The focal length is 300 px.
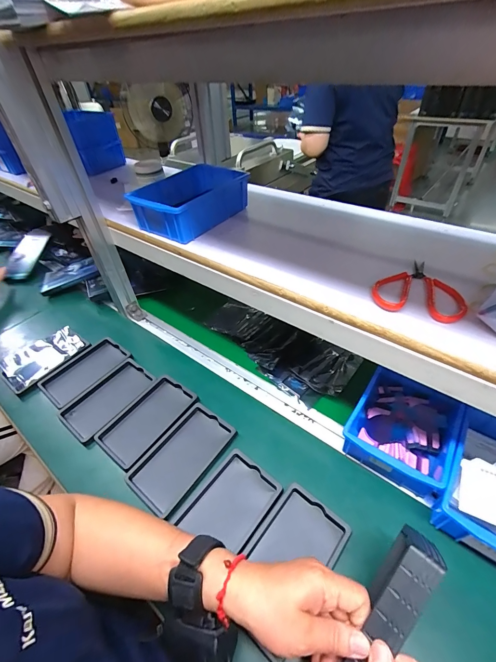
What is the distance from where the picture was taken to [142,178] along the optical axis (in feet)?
1.920

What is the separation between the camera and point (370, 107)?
0.979 m

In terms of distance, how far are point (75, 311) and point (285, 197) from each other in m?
0.571

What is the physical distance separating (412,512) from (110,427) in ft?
1.548

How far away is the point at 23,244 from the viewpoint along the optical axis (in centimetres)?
95.1

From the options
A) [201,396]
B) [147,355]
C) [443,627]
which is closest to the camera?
[443,627]

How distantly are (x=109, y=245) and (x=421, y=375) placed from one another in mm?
622

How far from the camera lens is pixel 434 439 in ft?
1.484

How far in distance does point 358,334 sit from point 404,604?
248mm

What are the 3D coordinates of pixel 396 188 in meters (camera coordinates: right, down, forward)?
(1.130, -1.082, 2.308)

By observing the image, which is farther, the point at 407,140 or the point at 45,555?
the point at 407,140

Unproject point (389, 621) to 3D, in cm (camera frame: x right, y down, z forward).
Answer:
(11.3, 23.2, 24.3)

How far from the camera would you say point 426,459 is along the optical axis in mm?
447

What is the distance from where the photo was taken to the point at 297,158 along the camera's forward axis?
1.525 metres

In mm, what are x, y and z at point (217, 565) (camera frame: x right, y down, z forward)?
(-28, 215, 278)

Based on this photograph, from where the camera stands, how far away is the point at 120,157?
0.841 meters

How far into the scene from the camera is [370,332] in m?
0.355

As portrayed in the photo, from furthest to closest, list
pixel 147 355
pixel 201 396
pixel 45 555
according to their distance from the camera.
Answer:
pixel 147 355 → pixel 201 396 → pixel 45 555

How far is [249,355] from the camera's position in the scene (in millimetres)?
620

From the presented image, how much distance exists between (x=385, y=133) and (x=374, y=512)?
1.198m

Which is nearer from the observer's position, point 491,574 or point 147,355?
point 491,574

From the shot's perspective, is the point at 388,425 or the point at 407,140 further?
the point at 407,140

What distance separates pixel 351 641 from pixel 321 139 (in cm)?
125.3
